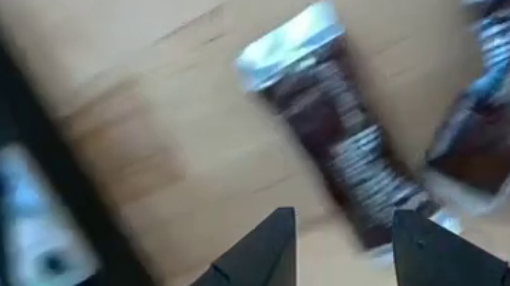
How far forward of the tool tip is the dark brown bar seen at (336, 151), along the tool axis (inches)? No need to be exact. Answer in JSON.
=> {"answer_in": 1}
